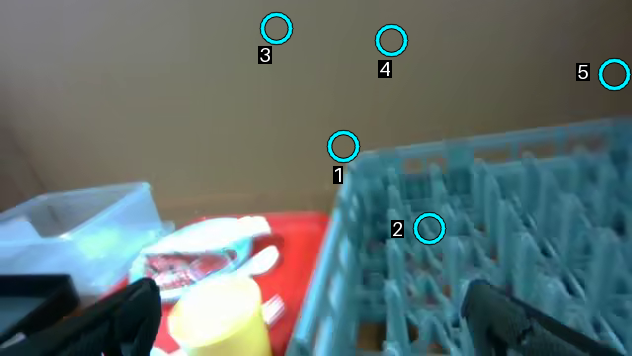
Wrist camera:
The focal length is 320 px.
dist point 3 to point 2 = 42 centimetres
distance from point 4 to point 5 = 33 centimetres
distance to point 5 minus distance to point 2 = 7 centimetres
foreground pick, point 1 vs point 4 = Point 4
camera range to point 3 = 56 centimetres
